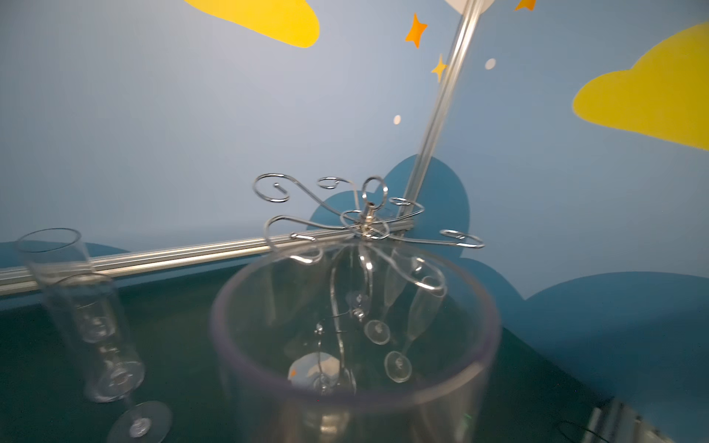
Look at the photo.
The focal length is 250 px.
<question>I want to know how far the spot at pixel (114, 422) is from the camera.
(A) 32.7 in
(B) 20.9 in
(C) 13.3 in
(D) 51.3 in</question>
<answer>C</answer>
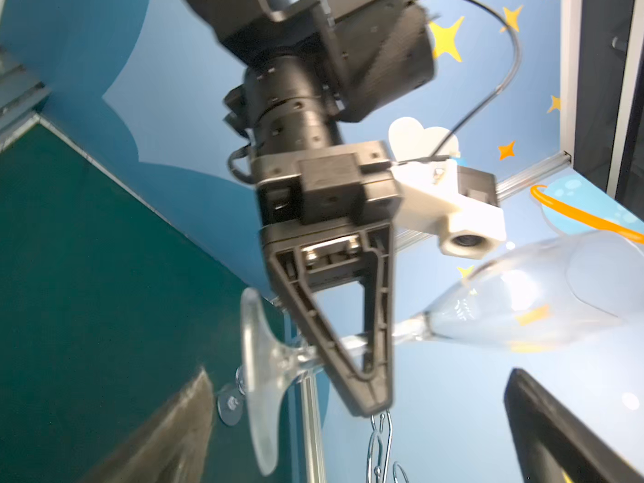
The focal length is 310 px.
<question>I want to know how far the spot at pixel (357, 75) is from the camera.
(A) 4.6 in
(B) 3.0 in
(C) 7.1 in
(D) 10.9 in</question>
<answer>C</answer>
